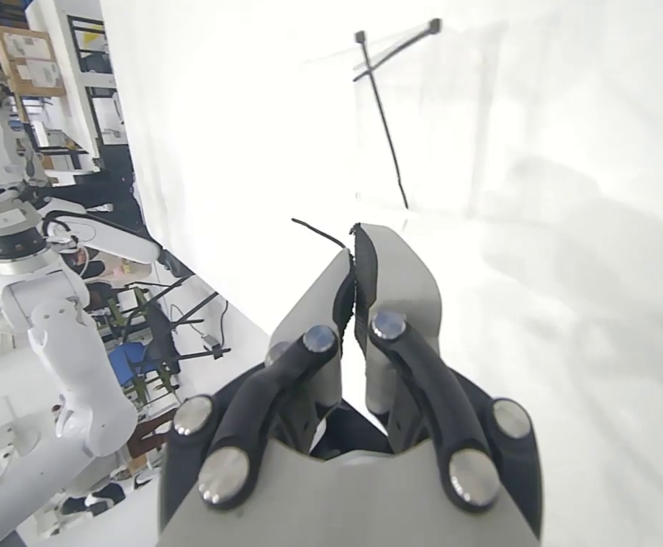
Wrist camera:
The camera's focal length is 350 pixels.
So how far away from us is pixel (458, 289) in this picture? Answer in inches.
7.6
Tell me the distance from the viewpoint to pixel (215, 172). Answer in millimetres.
410
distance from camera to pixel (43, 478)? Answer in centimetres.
62.5
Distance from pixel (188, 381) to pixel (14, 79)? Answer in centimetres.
334.1
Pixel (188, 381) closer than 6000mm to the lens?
Yes.
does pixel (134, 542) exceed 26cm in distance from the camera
Yes.
